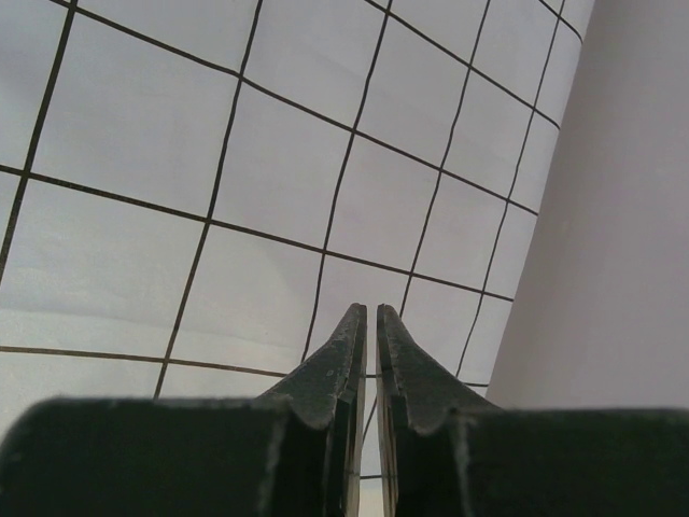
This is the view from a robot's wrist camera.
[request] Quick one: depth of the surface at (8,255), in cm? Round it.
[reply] The surface at (8,255) sits about 22 centimeters away.
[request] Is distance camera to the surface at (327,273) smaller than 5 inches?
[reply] Nope.
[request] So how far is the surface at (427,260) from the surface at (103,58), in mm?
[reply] The distance is about 236 millimeters.
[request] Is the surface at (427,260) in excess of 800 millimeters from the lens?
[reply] Nope.
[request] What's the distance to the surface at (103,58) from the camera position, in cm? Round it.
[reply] I'd say 23 centimeters.
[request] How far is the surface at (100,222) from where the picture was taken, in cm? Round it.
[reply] I'd estimate 24 centimeters.
